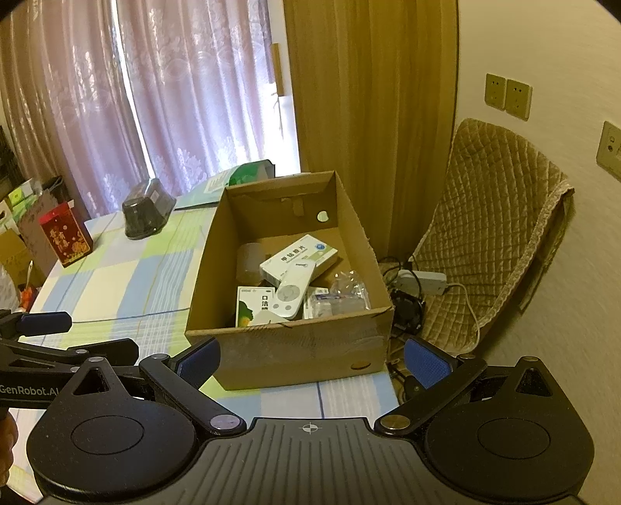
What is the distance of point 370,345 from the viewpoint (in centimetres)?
30.5

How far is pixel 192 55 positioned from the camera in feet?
3.638

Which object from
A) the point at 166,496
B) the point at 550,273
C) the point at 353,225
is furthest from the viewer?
the point at 550,273

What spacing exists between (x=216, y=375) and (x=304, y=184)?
0.357 metres

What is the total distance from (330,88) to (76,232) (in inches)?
30.17

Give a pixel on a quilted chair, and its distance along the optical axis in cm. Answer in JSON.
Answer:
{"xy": [493, 225], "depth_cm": 59.6}

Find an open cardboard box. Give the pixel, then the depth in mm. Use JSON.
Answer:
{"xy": [303, 349], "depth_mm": 296}

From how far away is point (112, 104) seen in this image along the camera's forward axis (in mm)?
1138

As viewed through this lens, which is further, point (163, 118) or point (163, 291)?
point (163, 118)

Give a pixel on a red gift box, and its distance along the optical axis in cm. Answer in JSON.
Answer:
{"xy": [65, 239], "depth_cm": 56.0}

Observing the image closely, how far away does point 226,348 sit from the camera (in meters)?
0.283

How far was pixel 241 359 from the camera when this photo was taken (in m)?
0.300

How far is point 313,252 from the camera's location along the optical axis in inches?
19.35

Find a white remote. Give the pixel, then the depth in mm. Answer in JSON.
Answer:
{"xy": [293, 293], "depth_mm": 397}

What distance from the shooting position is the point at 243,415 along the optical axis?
32.5cm

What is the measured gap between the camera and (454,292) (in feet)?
2.598

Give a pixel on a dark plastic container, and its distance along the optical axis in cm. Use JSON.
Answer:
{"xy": [147, 211], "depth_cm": 63.8}

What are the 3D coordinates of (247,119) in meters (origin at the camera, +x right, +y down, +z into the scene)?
(-0.328, -0.802, 1.391)

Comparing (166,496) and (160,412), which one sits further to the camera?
(160,412)

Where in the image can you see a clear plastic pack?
[345,291]

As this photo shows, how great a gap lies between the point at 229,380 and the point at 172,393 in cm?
29.3

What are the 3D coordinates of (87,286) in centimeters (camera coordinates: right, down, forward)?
(-51.5, 3.9, 53.5)

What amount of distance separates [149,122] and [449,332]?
171.6 cm
